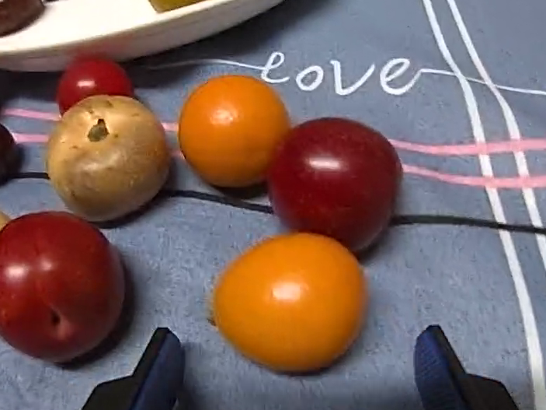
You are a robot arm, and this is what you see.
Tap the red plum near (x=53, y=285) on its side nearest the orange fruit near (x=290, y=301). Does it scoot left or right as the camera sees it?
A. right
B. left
B
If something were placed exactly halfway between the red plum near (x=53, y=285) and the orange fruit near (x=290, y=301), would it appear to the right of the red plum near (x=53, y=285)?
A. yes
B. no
A
